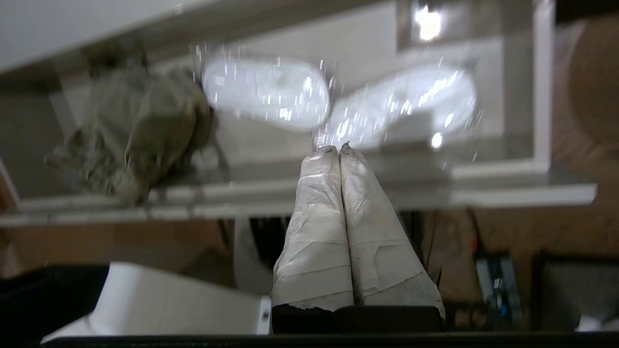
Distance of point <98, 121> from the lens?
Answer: roughly 66.1 centimeters
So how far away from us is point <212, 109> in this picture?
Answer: roughly 63.5 centimeters
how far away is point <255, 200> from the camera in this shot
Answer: roughly 47.7 centimeters
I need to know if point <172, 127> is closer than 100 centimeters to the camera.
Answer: yes
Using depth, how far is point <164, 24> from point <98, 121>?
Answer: roughly 35.2 centimeters
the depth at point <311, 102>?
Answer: roughly 52.5 centimeters
